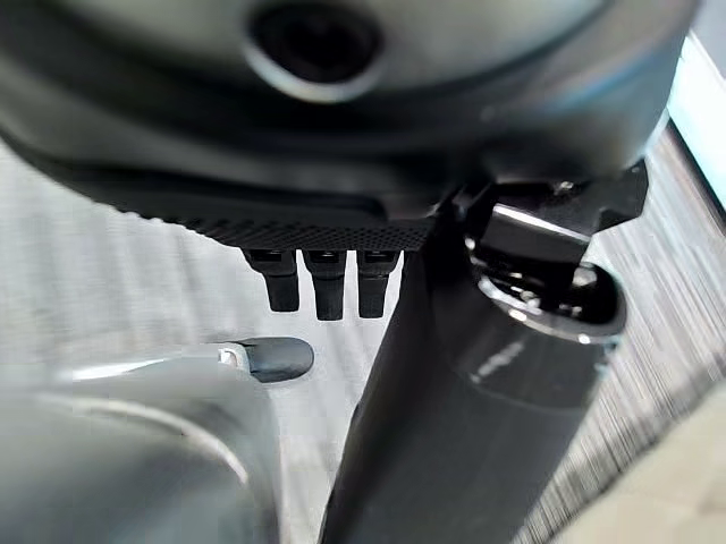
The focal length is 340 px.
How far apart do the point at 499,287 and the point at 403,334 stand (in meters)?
0.022

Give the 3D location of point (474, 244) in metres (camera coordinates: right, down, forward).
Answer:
(0.018, -0.008, 0.065)

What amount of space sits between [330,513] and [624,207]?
11.1cm

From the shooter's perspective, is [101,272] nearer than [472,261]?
No

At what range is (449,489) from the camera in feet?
0.248

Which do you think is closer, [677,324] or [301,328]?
[301,328]

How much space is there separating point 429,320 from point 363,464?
0.050 m

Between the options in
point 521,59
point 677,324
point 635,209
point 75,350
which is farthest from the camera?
point 677,324

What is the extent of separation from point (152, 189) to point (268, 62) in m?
0.032

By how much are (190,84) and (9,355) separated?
66.9 cm

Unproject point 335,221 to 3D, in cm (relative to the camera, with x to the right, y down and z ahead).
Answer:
(-0.9, -1.3, 7.0)

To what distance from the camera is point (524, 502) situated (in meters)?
0.078

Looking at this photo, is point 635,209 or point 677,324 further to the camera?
point 677,324

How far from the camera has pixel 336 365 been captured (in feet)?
1.932

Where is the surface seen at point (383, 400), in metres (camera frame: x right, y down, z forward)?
(0.001, 0.027, 0.080)

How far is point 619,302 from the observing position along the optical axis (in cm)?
6.5

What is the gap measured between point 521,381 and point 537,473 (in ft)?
0.090

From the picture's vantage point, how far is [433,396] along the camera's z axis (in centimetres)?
6.7

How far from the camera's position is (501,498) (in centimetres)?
7.5

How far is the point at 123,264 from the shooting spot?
1.810 feet

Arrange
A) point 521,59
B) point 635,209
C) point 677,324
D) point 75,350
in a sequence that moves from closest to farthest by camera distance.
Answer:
point 521,59 → point 635,209 → point 75,350 → point 677,324

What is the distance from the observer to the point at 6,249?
514 mm

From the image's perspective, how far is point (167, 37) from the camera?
4.4 cm
